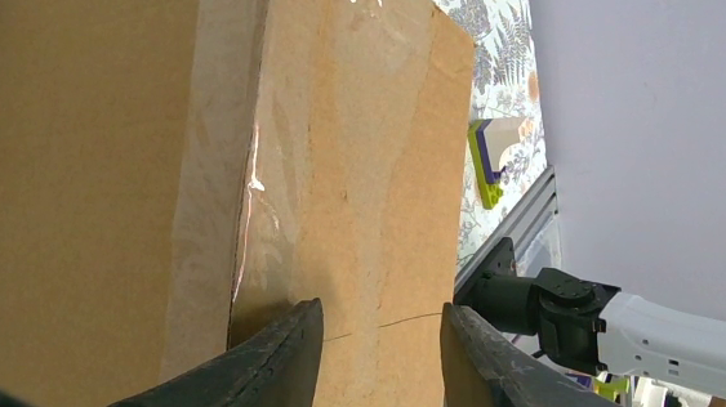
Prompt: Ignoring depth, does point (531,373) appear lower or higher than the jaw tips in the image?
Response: lower

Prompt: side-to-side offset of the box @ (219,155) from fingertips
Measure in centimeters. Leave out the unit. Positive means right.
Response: -3.6

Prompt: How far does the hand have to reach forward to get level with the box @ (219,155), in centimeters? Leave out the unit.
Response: 2.0

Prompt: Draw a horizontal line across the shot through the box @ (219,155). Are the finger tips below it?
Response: yes

